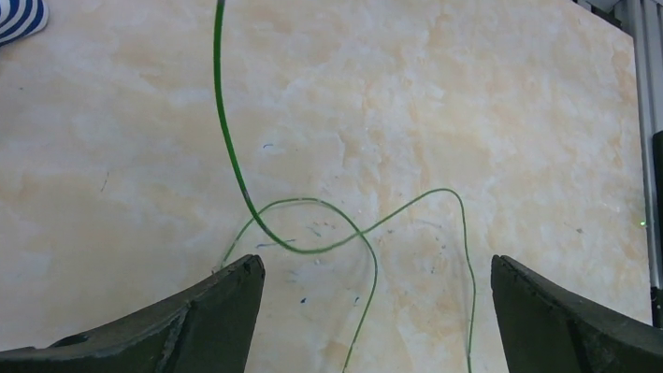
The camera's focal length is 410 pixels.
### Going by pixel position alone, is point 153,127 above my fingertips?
yes

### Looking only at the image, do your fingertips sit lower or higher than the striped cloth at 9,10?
lower

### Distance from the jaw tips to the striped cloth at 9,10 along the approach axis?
133 millimetres

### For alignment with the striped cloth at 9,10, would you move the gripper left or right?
left

